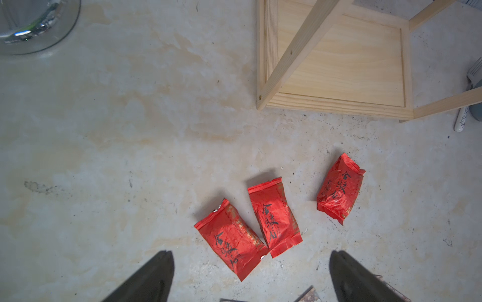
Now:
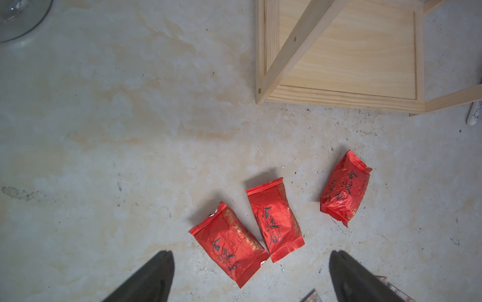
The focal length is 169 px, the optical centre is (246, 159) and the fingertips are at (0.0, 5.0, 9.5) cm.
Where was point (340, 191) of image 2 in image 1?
[335, 190]
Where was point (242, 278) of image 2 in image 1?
[243, 272]
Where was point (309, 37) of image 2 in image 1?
[304, 49]
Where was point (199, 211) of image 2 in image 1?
[203, 207]
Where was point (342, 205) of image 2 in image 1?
[337, 204]
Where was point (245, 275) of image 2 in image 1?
[246, 269]
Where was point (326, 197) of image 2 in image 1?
[322, 196]
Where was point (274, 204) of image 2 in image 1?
[274, 201]
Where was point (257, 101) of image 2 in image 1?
[257, 106]
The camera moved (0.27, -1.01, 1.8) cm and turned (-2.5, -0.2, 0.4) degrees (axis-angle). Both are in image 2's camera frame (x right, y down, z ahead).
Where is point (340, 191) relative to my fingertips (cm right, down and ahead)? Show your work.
Match in image 1: (335, 190)
Lens distortion: small
With the camera's turn undone = (335, 190) rotated by (2.5, 0.2, -0.4) degrees = (335, 182)
Parallax in y = 182 - 191 = -9 px, too small to triangulate
Depth: about 24.2 cm
Right of the camera: about 13.4 cm
Down from the camera: about 4.2 cm
From the fingertips = (right, down, depth) - fingertips = (13.4, 4.2, 24.2) - (0.0, 5.0, 9.5) = (13.4, -0.8, 14.7) cm
Is that point where the fingertips would close? no
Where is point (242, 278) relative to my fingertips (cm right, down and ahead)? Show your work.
Match in image 1: (243, 272)
Lens distortion: small
With the camera's turn undone = (243, 272) rotated by (2.5, 0.2, -0.4) degrees = (244, 262)
Parallax in y = 262 - 278 = -16 px
Pixels from centre = 262 - 159 = 103 px
Depth = (focal length * move down - pixels from centre * move ahead) / parallax = (169 * (-1.01) - 103 * 1.8) / (-16) = (-170.69 - 185.4) / (-16) = -356.09 / (-16) = 22.3 cm
Right of the camera: about -0.6 cm
Down from the camera: about 14.7 cm
From the fingertips = (right, down, depth) - fingertips = (-0.6, 14.7, 22.3) - (0.0, 5.0, 9.5) = (-0.6, 9.7, 12.8) cm
Is that point where the fingertips would close? no
